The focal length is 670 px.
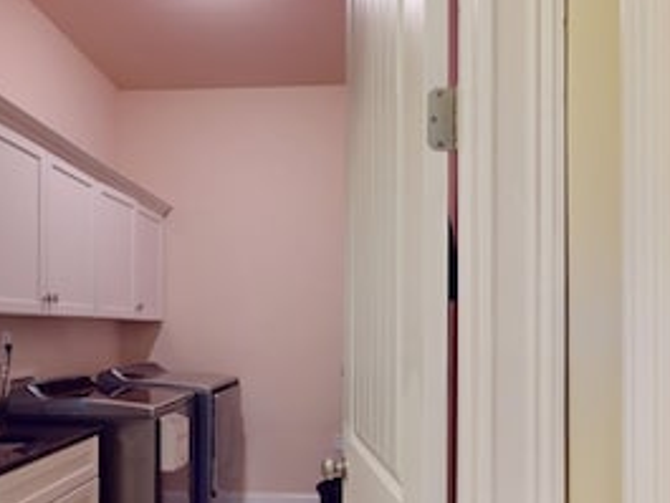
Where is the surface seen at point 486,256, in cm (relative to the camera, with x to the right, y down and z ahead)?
(17, 1, 76)

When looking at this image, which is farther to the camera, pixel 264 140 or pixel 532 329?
pixel 264 140

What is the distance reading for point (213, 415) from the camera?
3567 millimetres

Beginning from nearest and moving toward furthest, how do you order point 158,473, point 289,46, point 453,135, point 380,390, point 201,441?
point 453,135, point 380,390, point 158,473, point 201,441, point 289,46

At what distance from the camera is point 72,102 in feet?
12.5

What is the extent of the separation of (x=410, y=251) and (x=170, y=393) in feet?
8.72

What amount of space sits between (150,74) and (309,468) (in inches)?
108

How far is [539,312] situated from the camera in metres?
0.74

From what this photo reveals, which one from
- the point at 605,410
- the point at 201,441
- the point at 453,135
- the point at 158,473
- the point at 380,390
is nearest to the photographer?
the point at 605,410

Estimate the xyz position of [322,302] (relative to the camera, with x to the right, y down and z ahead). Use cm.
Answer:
(-9, 35, 446)

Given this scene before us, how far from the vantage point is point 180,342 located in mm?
4501

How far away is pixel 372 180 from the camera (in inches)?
49.7

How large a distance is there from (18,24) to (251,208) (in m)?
1.80

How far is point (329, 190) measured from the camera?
452cm

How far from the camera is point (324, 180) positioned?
454 cm

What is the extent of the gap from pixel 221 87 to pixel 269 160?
57 centimetres

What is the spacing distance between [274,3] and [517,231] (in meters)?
2.95

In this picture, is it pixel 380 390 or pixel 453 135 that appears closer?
pixel 453 135

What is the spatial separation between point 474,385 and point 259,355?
3814mm

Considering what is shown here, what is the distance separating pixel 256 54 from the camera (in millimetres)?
4030

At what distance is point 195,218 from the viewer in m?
4.58

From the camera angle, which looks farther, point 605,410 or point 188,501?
point 188,501

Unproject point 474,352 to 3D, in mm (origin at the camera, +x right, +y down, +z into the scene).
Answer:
(157, 117, 756)
